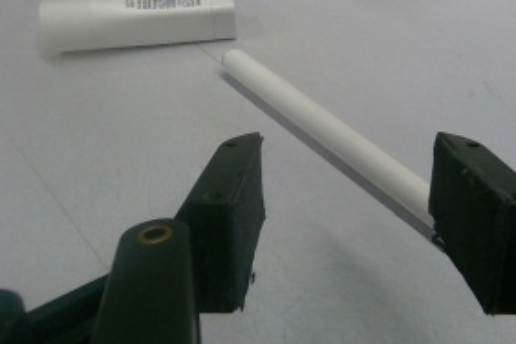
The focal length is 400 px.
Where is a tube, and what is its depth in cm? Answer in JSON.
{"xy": [134, 17], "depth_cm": 18.7}
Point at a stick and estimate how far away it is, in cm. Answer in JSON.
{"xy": [328, 132], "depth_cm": 16.4}
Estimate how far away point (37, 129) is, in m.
0.167
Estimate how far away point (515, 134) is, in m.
0.180
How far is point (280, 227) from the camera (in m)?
0.145
